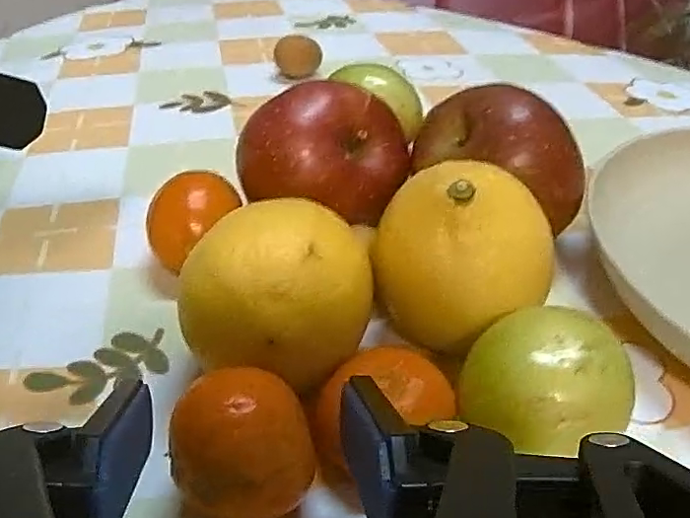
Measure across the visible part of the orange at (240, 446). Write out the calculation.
True size ≈ 2.9 cm
Endpoints: (170, 446), (311, 446)
Apparent size = 311 - 170 = 141 px
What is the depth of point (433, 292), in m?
0.198
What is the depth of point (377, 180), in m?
0.265
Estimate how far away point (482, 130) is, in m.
0.250
